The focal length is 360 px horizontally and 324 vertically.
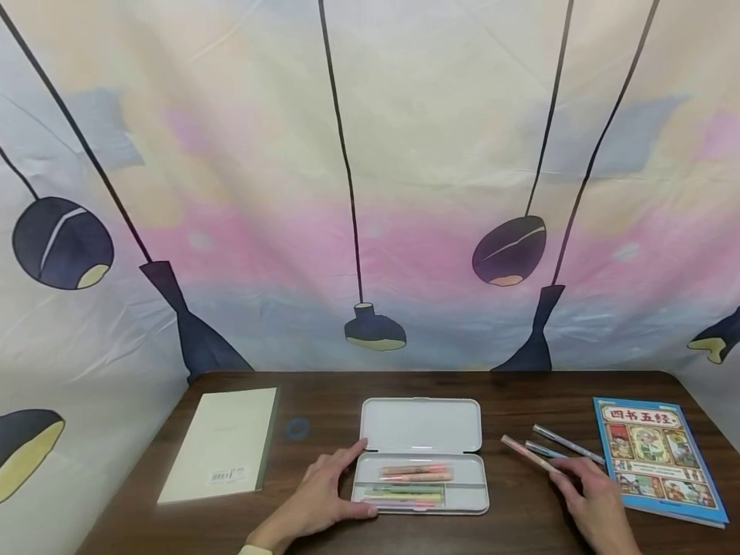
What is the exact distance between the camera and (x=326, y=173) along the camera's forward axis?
45.0 centimetres

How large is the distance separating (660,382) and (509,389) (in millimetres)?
304

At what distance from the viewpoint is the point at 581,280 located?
20.40 inches

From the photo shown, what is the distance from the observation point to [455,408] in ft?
1.972

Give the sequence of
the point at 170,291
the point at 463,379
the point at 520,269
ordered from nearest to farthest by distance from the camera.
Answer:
the point at 520,269
the point at 170,291
the point at 463,379

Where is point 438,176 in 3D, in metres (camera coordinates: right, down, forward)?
(0.080, -0.130, 0.414)

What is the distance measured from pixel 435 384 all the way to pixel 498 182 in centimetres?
48.4

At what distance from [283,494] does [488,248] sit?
497mm

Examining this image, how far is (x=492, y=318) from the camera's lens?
22.57 inches

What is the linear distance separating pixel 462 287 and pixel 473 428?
0.269 metres

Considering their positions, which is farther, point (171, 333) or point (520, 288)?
point (171, 333)

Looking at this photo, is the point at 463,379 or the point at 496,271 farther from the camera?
the point at 463,379

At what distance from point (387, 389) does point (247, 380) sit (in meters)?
0.288

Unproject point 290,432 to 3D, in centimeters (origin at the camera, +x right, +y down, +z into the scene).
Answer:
(-13.5, 30.0, 65.8)

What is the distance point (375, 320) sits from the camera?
2.049 ft

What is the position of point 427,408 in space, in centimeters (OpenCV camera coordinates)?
(9.7, 24.6, 60.5)

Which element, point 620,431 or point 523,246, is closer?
point 523,246

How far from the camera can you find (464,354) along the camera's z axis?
25.98 inches

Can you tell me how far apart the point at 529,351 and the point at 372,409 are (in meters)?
0.308

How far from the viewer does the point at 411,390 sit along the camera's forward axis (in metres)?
0.712

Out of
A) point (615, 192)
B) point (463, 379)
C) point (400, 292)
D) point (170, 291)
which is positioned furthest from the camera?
point (463, 379)

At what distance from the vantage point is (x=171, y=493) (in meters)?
0.586

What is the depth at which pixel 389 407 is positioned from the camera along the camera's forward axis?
613 mm
